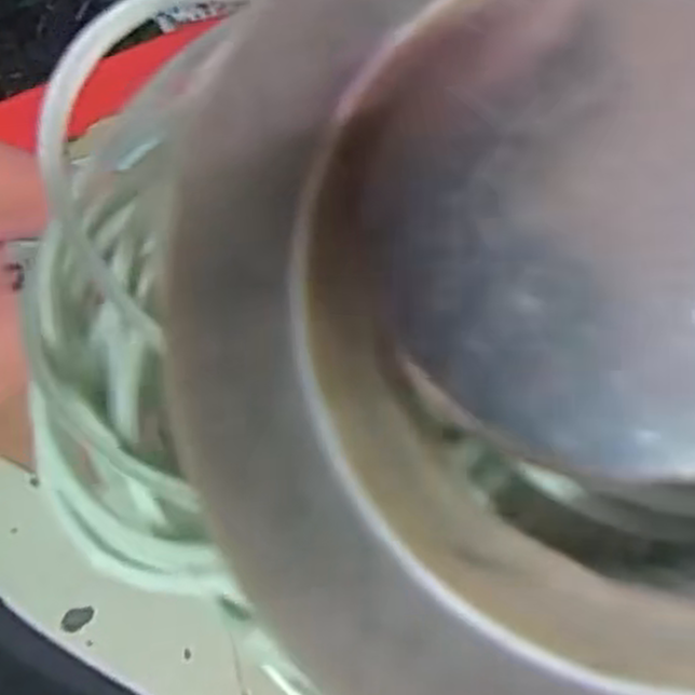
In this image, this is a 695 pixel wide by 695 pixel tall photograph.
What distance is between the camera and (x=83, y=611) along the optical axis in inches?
10.87

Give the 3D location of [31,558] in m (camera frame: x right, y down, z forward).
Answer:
(-0.102, 0.067, 0.278)

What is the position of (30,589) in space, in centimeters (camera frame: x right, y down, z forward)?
(-10.1, 7.7, 27.7)

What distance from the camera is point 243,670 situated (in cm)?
26.9

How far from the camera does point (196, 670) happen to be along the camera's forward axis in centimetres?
27.0

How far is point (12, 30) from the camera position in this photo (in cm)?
131.9

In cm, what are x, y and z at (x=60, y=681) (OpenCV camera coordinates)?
(-9.1, 10.5, 27.6)

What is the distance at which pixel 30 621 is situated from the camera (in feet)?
0.907

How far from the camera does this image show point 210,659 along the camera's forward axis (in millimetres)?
270

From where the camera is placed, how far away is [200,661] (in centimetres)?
27.0

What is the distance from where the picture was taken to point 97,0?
131.2 centimetres

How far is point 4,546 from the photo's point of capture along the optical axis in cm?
27.9
